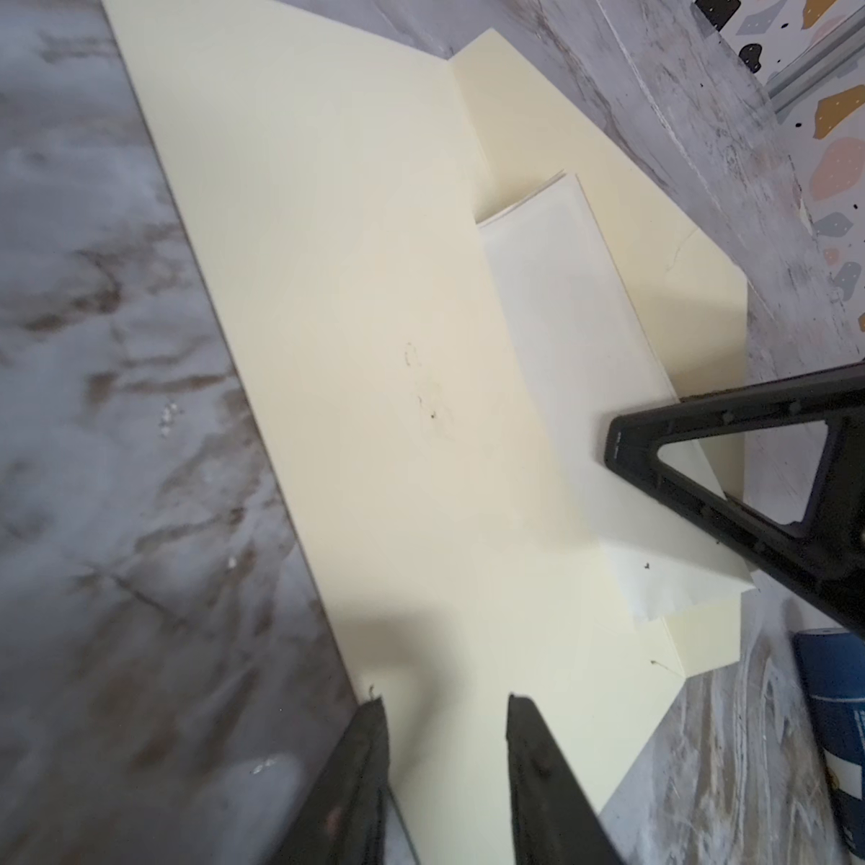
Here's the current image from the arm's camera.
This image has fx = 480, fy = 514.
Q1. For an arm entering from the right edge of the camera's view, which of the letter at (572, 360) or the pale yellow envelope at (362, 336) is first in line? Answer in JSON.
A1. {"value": "the letter"}

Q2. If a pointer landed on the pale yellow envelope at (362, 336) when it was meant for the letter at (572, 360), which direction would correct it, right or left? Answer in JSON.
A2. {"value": "right"}

